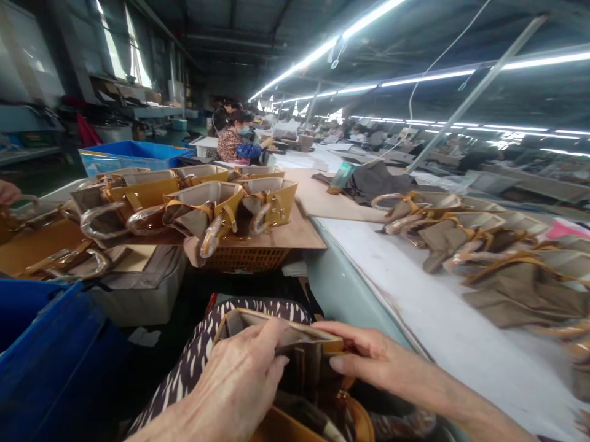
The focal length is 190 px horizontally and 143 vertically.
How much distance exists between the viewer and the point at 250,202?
508 mm

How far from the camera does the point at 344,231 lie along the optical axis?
28.85 inches

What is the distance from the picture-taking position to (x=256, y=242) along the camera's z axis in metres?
0.56

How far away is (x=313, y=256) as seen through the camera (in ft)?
2.42

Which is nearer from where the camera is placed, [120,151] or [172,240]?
[172,240]

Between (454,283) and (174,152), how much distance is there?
1.88m

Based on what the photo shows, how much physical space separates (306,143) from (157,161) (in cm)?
162.2

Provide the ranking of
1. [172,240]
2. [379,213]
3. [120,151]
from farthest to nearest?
1. [120,151]
2. [379,213]
3. [172,240]

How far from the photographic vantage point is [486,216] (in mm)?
736

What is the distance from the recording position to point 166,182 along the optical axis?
0.44 m

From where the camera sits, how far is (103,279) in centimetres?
42.5

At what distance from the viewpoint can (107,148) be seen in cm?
124.8

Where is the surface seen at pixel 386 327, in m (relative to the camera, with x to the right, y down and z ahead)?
(0.173, 0.275, 0.429)

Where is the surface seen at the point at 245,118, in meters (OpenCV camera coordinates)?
(-0.418, -1.161, 1.510)

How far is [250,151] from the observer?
156.1cm

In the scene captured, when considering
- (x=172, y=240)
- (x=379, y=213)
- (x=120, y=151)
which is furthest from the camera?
(x=120, y=151)

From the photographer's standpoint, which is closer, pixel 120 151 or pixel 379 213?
pixel 379 213

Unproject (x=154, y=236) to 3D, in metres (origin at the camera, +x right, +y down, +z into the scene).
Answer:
(-0.375, 0.056, 0.457)

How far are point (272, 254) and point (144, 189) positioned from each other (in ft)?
1.75

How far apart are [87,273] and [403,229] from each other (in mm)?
922

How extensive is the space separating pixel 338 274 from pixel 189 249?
39.8 centimetres

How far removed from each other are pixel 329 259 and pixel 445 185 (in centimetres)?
180.7
